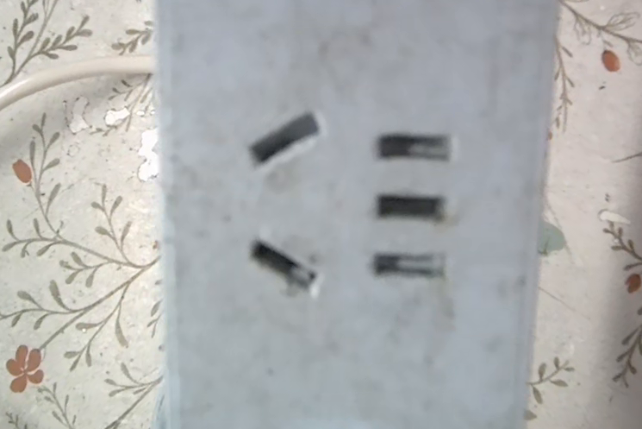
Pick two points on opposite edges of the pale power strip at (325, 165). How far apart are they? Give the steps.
Physical span ≈ 4.0 cm
Edge pixels: (163, 165), (544, 165)
Span in pixels = 544 − 163 = 381 px
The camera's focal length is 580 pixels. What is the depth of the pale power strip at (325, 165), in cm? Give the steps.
Distance = focal length × physical span / span in pixels = 580 × 4.0 / 381 = 6.1 cm
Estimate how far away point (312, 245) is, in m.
0.06
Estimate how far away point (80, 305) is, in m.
0.25
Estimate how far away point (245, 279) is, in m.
0.06
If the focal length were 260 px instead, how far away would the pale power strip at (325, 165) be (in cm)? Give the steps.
Distance = focal length × physical span / span in pixels = 260 × 4.0 / 381 = 2.7 cm
